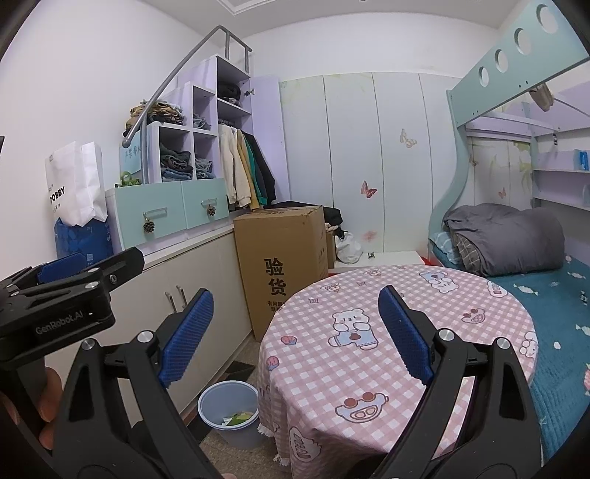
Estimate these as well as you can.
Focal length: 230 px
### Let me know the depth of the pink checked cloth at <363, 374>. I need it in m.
approx. 0.27 m

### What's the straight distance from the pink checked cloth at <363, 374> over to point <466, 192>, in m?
approx. 1.77 m

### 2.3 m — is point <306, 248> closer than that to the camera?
yes

